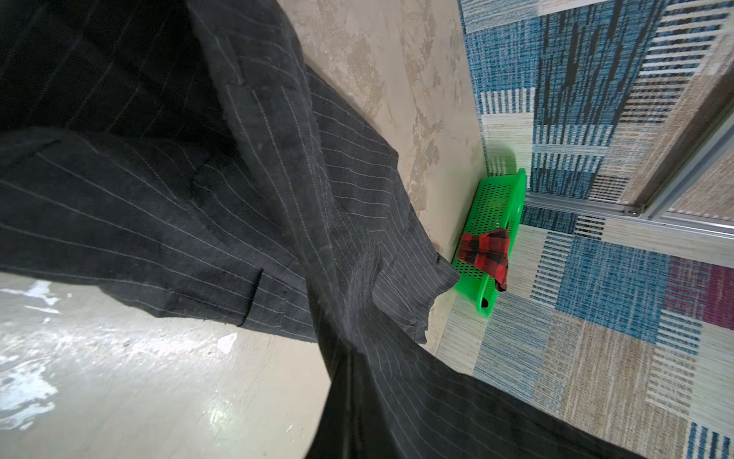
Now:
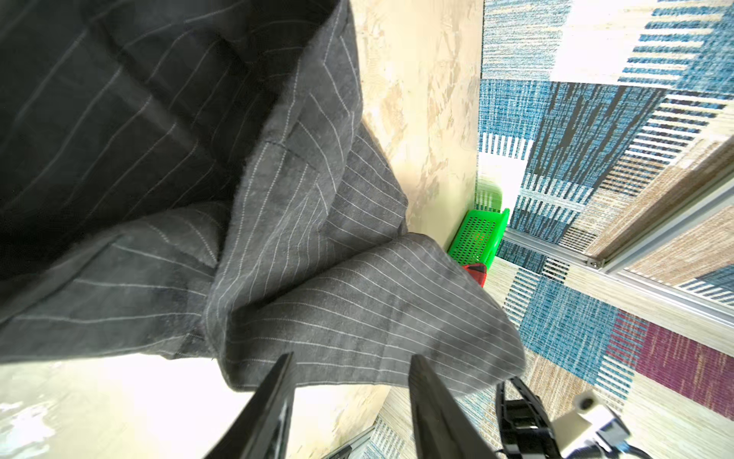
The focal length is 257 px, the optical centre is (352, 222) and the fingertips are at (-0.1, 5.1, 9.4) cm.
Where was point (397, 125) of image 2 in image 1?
[372, 82]
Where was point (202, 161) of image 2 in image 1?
[148, 103]
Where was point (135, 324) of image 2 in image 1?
[90, 253]
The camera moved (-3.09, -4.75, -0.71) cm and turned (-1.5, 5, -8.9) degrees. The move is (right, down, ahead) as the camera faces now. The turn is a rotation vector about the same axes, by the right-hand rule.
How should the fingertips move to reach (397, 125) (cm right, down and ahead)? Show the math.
Same point in image 1: (372, 82)
Lens distortion: small, but non-square pixels can throw off triangulation
Depth by eye ≈ 29.9 cm
Right of the camera ≈ 5.3 cm
Down from the camera ≈ -10.6 cm
Offset = (right, down, depth) - fingertips = (5.3, -10.6, 29.9) - (-0.1, 5.1, 9.4) = (5.4, -15.7, 20.5) cm
If I closed now, would that point be between the fingertips? no
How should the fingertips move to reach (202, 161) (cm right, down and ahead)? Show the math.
Same point in image 1: (148, 103)
Lens distortion: small
With the camera's turn undone = (148, 103) rotated by (1.5, -5, 8.9) degrees = (129, 50)
Parallax in y = 50 - 161 = -111 px
Pixels from centre = 50 - 222 = -172 px
Depth = (focal length · move down - pixels from centre · move ahead) / parallax = (257 · (-4.75) - (-172) · (-0.71)) / (-111) = (-1220.75 - 122.12) / (-111) = -1342.87 / (-111) = 12.1 cm
Right of the camera ≈ -7.1 cm
Down from the camera ≈ -2.7 cm
Offset = (right, down, depth) - fingertips = (-7.1, -2.7, 12.1) - (-0.1, 5.1, 9.4) = (-7.0, -7.8, 2.7) cm
If I closed now, would that point be between the fingertips? no
